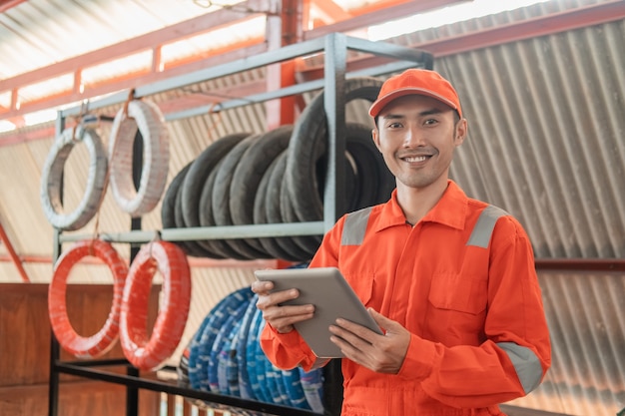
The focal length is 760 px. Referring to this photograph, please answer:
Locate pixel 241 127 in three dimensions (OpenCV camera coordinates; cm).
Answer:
(-70, -79, 746)

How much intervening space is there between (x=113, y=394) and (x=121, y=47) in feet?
12.7

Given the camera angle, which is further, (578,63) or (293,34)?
(293,34)

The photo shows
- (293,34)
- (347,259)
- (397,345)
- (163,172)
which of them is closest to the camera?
(397,345)

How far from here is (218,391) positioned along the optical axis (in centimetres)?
399

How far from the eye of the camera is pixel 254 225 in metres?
3.85

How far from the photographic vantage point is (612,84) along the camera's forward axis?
4496 mm

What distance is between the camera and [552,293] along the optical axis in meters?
5.16

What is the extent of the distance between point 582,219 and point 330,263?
3.13m

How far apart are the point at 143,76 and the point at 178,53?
448mm

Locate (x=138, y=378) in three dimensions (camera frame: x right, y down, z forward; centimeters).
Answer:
(-103, 100, 450)

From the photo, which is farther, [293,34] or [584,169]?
[293,34]

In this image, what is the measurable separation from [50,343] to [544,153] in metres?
3.65

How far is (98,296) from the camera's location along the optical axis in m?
5.96

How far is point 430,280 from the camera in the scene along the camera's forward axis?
2.01 m

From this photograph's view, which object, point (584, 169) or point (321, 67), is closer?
point (584, 169)

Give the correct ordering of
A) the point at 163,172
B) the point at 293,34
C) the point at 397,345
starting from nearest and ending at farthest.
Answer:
the point at 397,345 < the point at 163,172 < the point at 293,34

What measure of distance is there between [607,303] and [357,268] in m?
3.28

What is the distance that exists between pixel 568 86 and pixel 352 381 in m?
3.23

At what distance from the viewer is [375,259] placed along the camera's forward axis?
211cm

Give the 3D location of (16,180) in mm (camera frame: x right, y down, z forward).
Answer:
(-4337, -410, 11203)

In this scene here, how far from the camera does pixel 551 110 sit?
190 inches

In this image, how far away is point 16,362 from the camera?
546 cm
